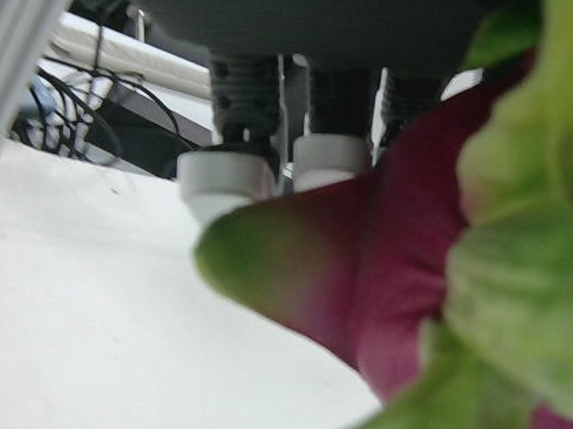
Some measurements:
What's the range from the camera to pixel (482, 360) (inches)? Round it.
~3 inches
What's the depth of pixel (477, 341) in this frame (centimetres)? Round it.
~8 centimetres
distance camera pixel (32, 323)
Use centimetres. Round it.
~44 centimetres
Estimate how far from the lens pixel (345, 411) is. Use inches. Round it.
~22 inches
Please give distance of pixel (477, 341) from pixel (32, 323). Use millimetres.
~415 millimetres
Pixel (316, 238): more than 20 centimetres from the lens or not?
No
